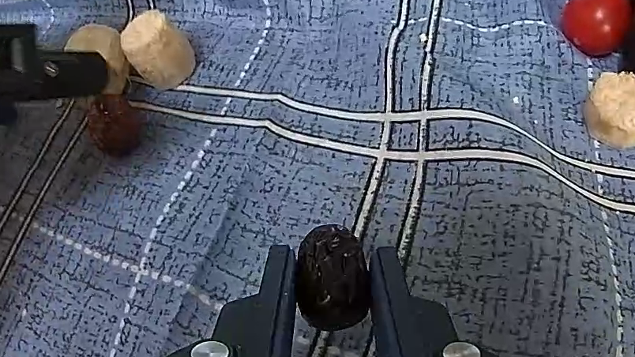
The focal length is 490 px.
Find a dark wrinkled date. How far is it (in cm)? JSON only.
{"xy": [331, 287], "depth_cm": 11.8}
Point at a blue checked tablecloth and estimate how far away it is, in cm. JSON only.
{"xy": [491, 220], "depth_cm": 14.4}
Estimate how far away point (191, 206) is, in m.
0.172
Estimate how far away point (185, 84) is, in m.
0.215
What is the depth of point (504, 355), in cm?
11.9
